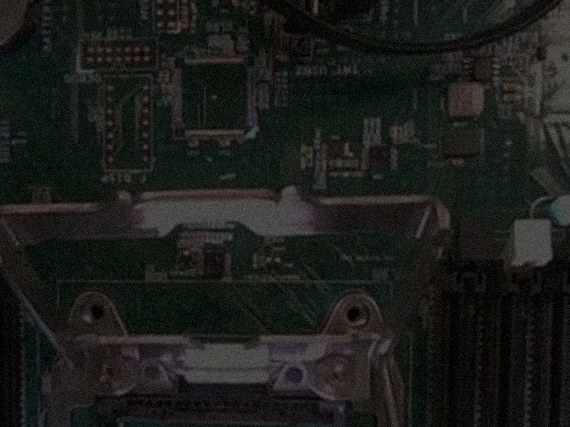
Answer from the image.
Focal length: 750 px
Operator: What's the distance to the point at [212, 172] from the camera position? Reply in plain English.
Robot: Maybe 6.4 in.
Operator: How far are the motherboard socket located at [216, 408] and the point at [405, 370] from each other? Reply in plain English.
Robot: I'd say 1.6 in.
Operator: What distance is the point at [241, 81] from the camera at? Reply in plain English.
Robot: The camera is 6.5 in from the point at [241, 81].
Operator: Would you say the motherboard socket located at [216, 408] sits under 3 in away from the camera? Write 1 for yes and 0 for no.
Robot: 0
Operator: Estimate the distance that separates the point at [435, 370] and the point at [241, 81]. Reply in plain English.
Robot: Straight line: 2.9 in.
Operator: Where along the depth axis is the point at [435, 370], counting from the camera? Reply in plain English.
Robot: I'd estimate 6.3 in.
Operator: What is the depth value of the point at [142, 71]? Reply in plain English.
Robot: Looks like 6.5 in.
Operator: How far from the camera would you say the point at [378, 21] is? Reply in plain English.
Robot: Estimated at 6.6 in.
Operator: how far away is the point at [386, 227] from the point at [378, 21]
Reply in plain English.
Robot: Around 1.7 in, point to point.
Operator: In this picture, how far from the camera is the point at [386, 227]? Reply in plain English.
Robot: That's 6.3 in.
